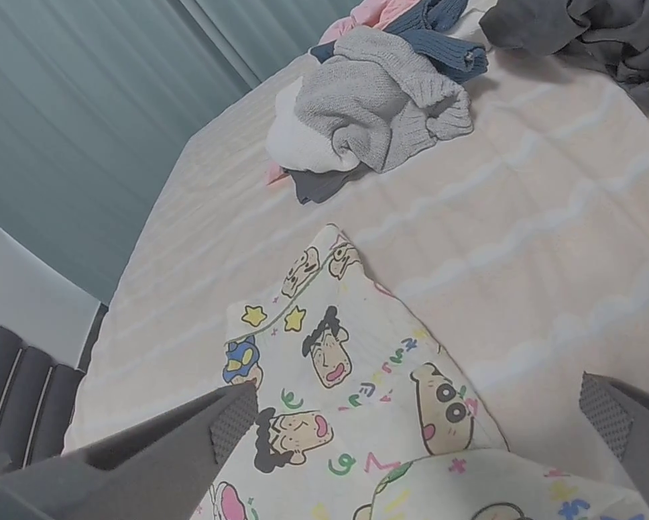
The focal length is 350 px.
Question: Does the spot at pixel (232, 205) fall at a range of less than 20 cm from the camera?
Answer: nope

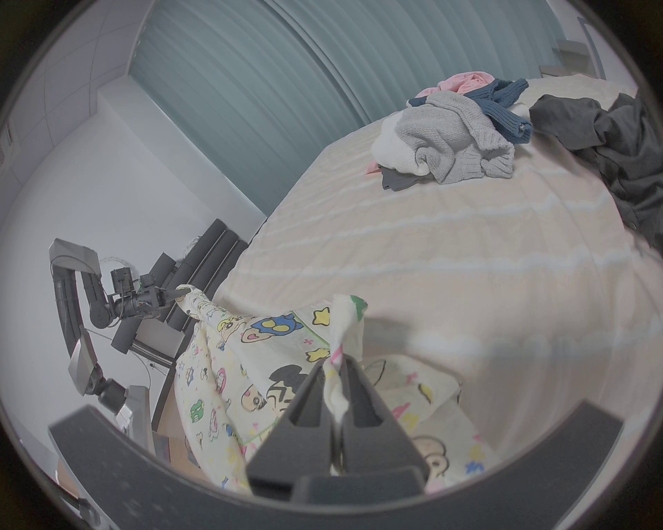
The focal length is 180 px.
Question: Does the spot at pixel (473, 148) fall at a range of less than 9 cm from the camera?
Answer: nope

